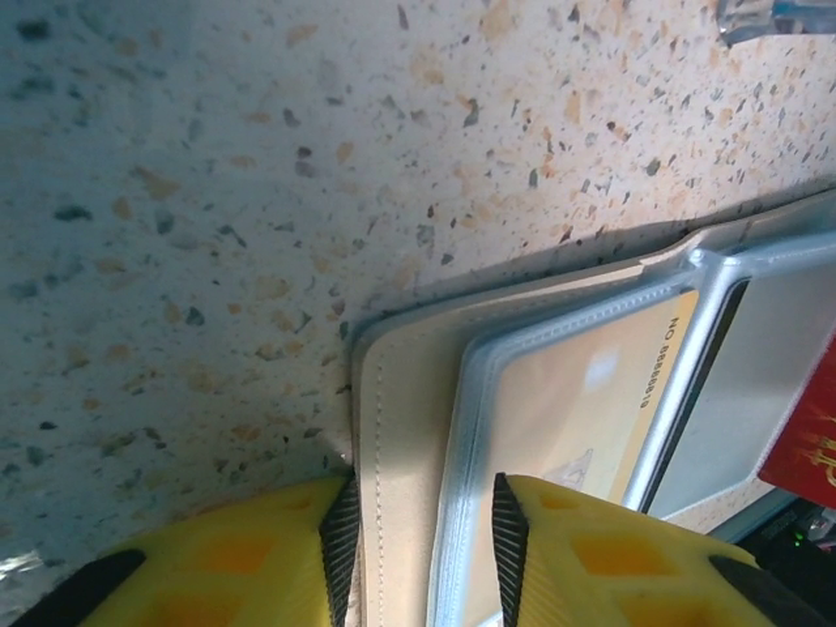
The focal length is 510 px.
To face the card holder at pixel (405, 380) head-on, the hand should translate 0.003 m left and 0.026 m up.
